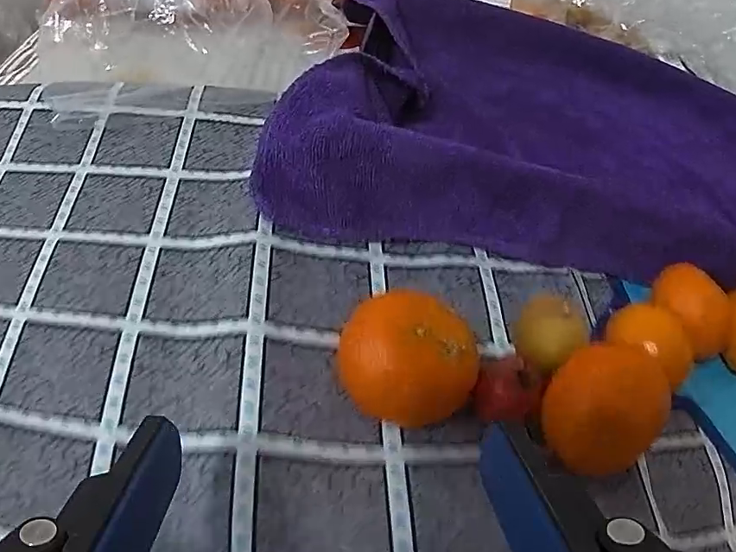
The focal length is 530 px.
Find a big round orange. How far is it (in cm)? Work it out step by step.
Location: (409, 357)
Edge pixels: (339, 336), (476, 378)
Apparent size = sqrt((476 - 339)^2 + (378 - 336)^2) = 143 px
Actual size: about 4.1 cm
Distance from the camera = focal length * actual size / apparent size = 530 * 4.1 / 143 = 15.2 cm
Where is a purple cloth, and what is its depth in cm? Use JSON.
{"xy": [529, 138], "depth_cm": 25.9}
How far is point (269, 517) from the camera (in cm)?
13.1
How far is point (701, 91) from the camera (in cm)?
31.0
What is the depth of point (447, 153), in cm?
18.4
